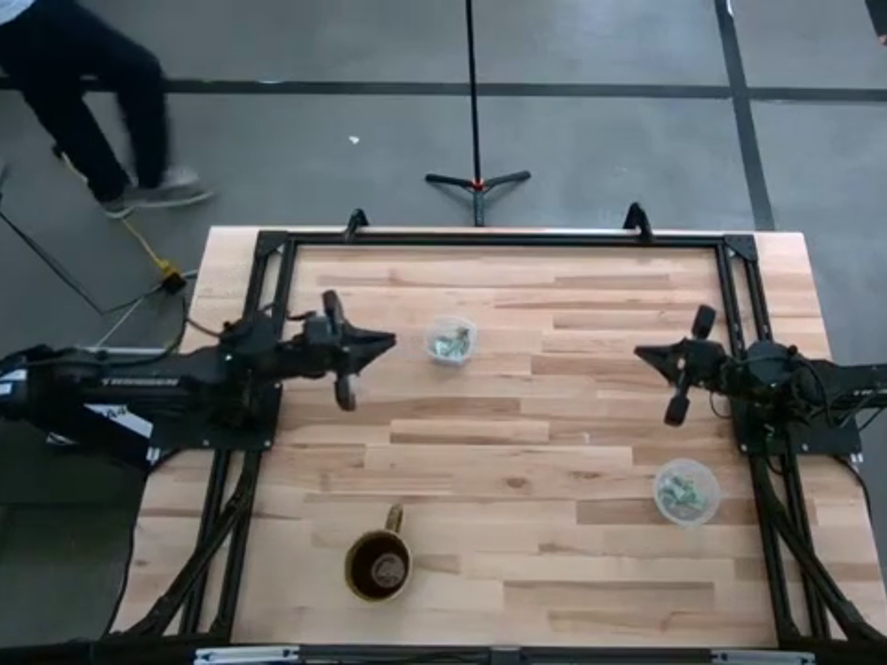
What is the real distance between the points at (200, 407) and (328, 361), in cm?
23.0
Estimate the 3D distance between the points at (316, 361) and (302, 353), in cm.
2.9
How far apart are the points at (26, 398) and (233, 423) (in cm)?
27.6
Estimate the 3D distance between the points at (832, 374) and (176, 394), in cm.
96.1
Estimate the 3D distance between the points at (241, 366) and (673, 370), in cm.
62.8
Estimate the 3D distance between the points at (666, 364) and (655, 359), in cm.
2.0
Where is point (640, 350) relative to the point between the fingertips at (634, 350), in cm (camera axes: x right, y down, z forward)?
0.7, 0.0, -0.7
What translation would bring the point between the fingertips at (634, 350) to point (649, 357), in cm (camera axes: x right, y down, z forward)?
1.9, 1.1, -1.9
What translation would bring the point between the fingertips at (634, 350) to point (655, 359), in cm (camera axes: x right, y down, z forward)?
2.6, 1.4, -2.3
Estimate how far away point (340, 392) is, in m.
0.830
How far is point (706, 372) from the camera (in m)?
0.824
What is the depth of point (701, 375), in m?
0.827
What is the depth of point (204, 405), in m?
0.895
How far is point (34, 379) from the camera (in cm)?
77.1
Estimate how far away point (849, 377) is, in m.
0.840
